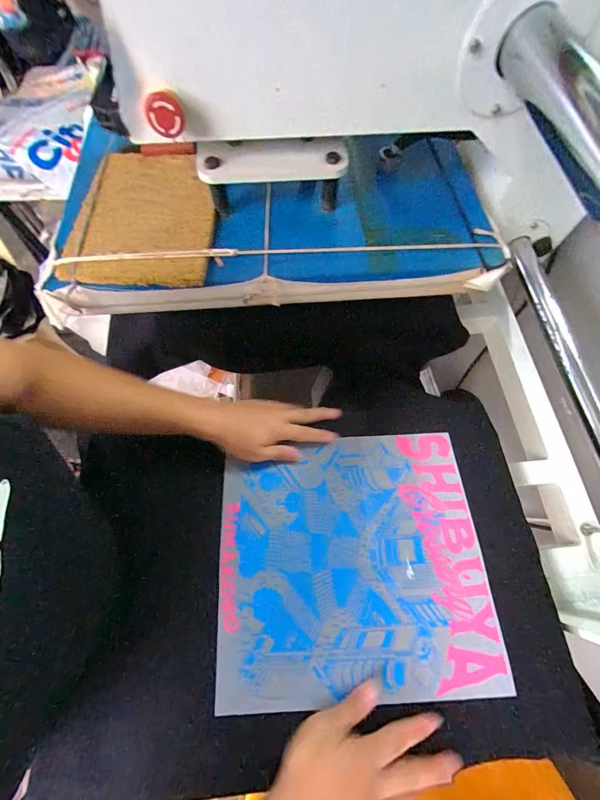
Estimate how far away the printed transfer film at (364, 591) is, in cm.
39.2
